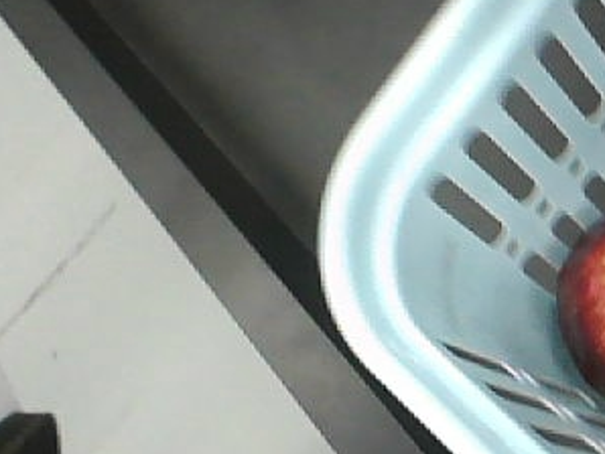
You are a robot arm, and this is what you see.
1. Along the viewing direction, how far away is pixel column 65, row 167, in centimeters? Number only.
156.6
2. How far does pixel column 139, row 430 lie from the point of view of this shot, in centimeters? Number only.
138.1
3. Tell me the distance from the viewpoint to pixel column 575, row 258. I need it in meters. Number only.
0.295
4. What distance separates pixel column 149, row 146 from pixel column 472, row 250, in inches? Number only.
6.8
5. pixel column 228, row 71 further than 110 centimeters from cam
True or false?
false
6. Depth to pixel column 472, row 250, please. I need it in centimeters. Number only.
29.2
